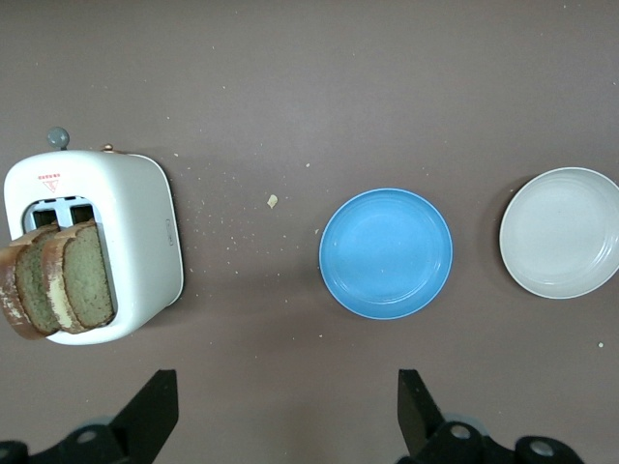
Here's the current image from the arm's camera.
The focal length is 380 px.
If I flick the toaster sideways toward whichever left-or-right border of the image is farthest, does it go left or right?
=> Right.
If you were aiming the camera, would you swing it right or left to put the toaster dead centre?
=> Left.
